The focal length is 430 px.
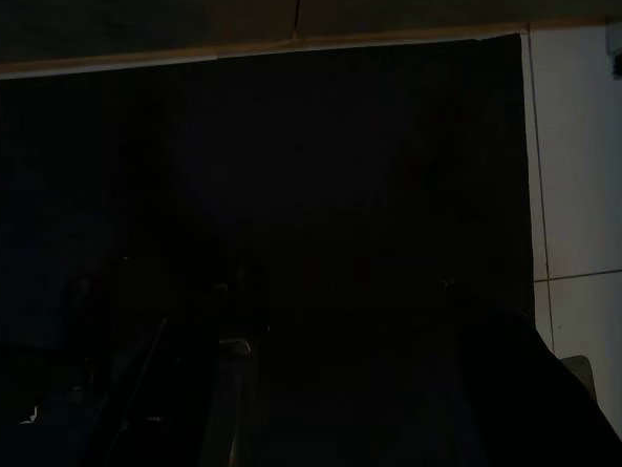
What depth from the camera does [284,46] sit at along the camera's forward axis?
0.60 metres

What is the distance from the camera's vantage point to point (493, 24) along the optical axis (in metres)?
0.62

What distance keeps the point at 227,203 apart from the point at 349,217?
7.35 inches

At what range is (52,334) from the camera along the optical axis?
621 mm

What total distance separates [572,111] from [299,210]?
45.1 cm

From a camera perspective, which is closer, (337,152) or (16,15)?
(16,15)

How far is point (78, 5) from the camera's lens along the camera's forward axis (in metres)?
0.43

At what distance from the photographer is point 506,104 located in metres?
0.66

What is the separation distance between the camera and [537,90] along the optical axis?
65.7cm

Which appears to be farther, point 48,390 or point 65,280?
point 65,280

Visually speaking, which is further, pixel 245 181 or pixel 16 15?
pixel 245 181

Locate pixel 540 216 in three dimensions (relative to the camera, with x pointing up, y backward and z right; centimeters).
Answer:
(2.6, -66.8, 35.9)

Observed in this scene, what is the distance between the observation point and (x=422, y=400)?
663mm

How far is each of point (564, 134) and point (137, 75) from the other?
0.66 m

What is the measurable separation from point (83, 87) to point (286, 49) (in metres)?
0.31

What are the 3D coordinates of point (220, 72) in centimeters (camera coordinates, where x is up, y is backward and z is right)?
(23.7, -62.2, -13.3)

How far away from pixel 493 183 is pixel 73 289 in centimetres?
65.7

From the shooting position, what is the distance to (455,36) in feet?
2.07

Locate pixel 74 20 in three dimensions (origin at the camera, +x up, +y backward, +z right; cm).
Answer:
(23.7, -46.5, -26.2)

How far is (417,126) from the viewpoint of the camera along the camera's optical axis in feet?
2.12

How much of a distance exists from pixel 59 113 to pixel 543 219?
75.7cm
